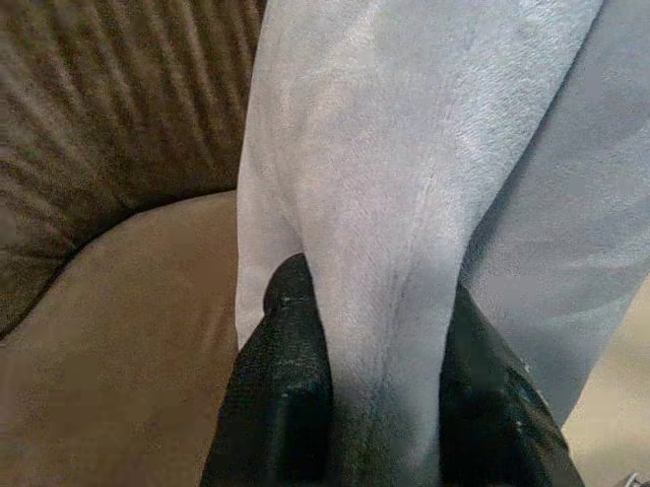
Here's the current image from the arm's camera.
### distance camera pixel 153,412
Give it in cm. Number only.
40.0

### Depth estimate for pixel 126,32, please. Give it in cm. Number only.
46.0

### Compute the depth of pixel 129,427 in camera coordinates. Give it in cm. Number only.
39.3

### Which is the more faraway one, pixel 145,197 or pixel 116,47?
pixel 145,197

